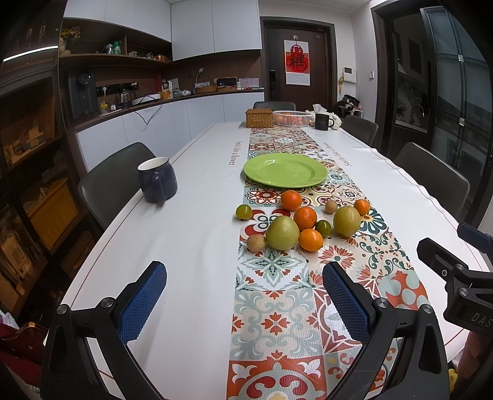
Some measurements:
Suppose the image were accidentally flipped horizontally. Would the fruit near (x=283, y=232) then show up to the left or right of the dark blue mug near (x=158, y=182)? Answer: left
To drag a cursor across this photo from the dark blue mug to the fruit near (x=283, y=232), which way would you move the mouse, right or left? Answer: right
